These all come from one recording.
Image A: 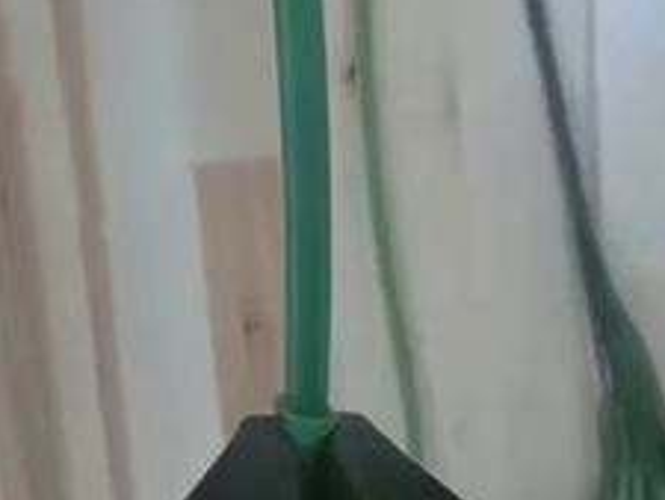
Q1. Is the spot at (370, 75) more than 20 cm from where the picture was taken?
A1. yep

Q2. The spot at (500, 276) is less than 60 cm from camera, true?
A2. yep

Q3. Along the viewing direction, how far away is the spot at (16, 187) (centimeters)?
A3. 33.4

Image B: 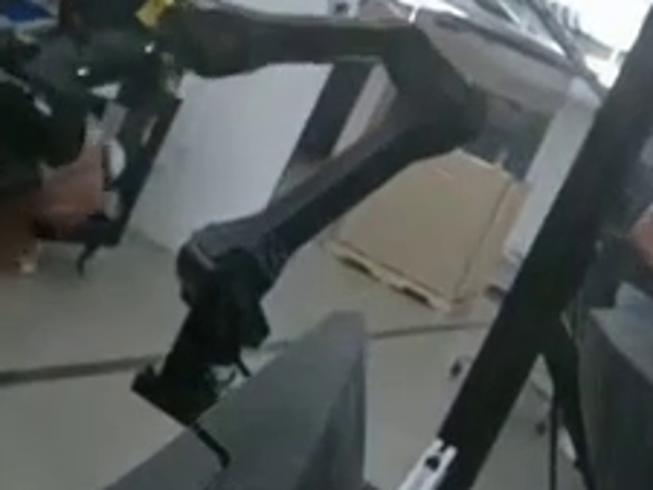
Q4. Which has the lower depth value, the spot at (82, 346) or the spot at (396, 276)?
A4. spot at (82, 346)

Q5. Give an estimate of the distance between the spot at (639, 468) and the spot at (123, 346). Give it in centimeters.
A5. 341.4

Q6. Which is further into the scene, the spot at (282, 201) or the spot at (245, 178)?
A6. spot at (245, 178)

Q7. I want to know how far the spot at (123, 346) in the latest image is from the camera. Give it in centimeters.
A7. 340.4

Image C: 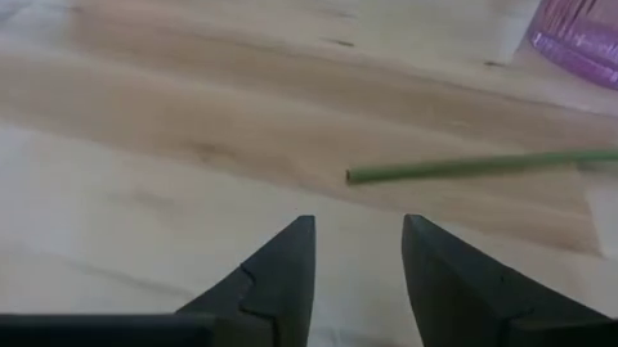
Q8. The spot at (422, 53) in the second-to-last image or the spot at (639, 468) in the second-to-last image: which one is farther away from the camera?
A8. spot at (422, 53) in the second-to-last image

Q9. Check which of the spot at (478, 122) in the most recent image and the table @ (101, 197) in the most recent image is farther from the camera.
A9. spot at (478, 122) in the most recent image

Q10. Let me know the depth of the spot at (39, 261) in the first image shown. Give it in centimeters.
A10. 33.8

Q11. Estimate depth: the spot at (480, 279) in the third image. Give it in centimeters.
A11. 7.0

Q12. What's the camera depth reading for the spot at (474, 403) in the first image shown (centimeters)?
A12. 34.0

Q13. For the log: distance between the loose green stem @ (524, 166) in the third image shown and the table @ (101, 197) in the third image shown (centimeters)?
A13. 15.5

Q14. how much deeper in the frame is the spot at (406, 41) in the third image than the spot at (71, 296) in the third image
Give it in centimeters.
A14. 9.3

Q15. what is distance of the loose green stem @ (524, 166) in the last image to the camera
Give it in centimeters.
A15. 16.0

